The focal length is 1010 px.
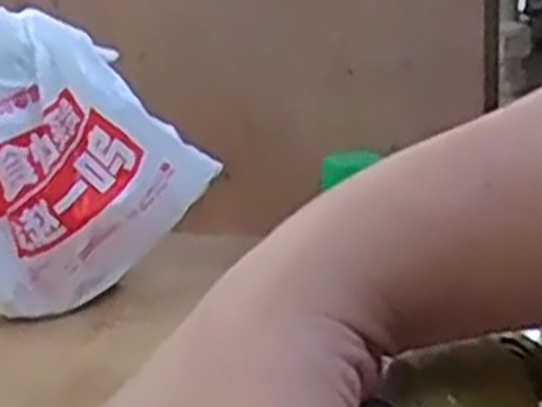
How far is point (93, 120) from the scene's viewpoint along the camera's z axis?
2.899ft

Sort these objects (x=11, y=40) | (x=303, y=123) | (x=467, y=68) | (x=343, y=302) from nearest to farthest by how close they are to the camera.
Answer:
(x=343, y=302), (x=11, y=40), (x=467, y=68), (x=303, y=123)

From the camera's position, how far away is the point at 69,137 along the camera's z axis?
0.884m

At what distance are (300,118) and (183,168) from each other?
0.758 ft

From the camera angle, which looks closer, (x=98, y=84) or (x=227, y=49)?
(x=98, y=84)

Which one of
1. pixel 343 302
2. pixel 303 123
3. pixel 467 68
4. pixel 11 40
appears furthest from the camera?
pixel 303 123

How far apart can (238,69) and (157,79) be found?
0.307 ft

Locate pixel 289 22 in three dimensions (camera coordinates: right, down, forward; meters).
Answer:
(0.020, -0.187, 1.047)

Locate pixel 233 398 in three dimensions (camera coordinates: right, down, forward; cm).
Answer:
(-0.8, 4.0, 20.9)

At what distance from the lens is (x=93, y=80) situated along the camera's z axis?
2.899ft

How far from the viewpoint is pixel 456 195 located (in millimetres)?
234

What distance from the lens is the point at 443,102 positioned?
1.022 m

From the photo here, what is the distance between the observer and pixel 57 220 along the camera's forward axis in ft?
2.896

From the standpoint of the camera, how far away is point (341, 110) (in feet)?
3.530

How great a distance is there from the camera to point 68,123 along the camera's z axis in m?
0.885

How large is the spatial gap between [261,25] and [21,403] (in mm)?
464

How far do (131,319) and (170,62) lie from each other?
311 mm

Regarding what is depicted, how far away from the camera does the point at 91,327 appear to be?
0.919 m

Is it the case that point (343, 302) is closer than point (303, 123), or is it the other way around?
point (343, 302)

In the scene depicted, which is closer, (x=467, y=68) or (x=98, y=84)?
(x=98, y=84)

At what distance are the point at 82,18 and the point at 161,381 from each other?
3.072ft

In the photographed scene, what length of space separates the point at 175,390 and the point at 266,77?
35.10 inches

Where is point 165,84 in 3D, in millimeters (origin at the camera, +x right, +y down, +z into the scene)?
(-117, -133, 1125)
